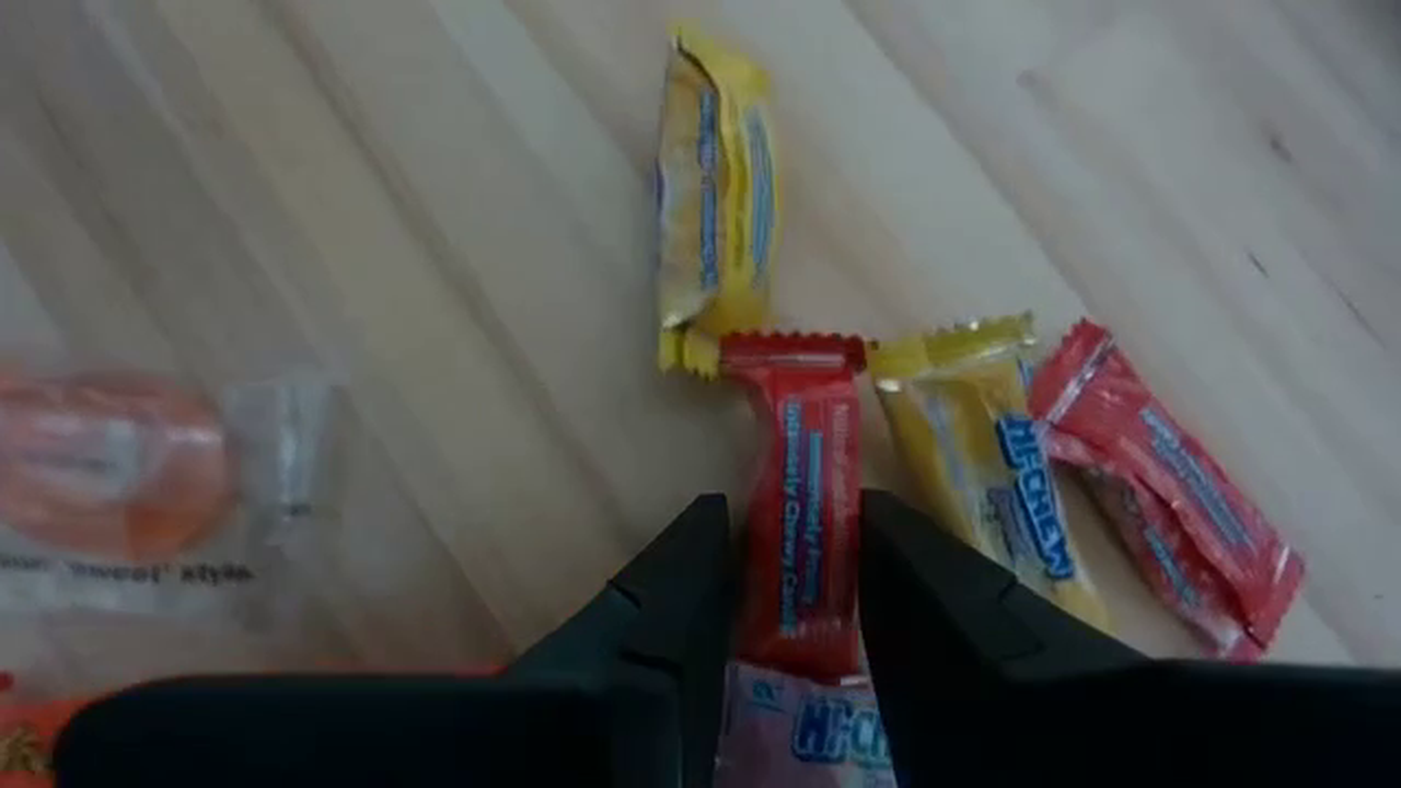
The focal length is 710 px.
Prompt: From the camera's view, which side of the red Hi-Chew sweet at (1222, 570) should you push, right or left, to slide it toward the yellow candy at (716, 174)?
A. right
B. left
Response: A

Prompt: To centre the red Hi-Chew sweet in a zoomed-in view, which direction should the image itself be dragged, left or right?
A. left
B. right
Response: A

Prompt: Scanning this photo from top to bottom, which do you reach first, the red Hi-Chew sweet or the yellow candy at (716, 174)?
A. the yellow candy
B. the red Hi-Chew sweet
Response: A

